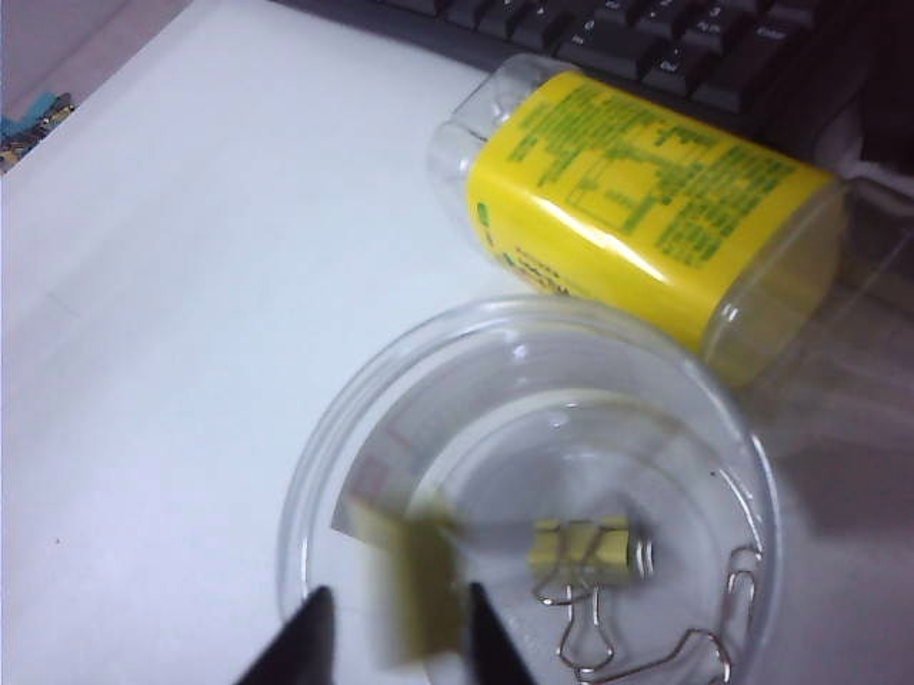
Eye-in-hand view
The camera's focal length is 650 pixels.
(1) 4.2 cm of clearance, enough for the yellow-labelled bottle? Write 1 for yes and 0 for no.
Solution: 0
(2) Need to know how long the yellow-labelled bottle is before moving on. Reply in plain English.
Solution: The longest visible dimension of the yellow-labelled bottle is 11.6 cm.
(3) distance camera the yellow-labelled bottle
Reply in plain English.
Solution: From the viewpoint of this photo, the yellow-labelled bottle is 16.1 cm away.
